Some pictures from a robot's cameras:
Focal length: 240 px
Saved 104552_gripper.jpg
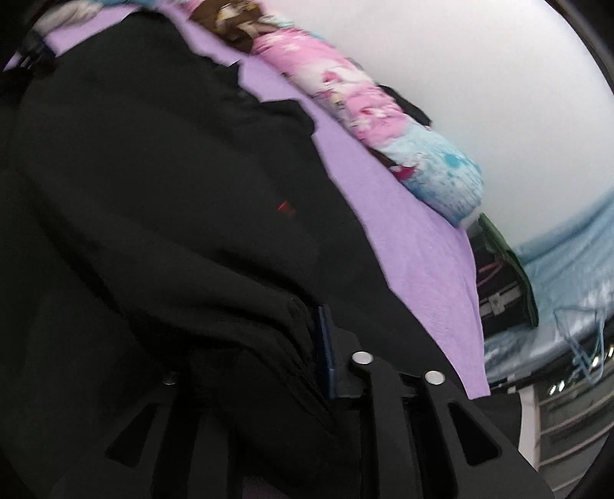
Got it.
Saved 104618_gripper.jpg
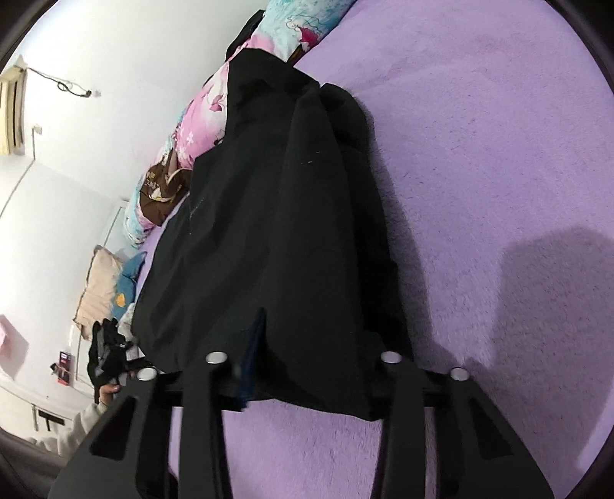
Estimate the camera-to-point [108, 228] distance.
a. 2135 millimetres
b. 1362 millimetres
b. 1362 millimetres
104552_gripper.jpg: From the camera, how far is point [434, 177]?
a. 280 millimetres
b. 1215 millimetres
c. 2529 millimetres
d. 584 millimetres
d. 584 millimetres
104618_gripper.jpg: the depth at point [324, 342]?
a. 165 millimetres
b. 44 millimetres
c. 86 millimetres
c. 86 millimetres
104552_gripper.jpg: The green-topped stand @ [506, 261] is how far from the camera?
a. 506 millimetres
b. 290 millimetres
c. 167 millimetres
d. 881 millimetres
a. 506 millimetres
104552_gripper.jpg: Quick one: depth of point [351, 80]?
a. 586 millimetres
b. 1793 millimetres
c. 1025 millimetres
a. 586 millimetres
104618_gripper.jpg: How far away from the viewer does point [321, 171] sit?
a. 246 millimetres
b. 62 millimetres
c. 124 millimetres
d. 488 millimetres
c. 124 millimetres
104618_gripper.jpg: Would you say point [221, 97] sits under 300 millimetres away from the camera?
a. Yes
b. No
b. No
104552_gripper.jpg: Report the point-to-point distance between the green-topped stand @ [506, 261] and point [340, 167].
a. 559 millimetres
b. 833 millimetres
a. 559 millimetres
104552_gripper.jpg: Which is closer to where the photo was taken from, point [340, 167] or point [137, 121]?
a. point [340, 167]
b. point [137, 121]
b. point [137, 121]
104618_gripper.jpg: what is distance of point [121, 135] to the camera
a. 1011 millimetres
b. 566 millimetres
a. 1011 millimetres
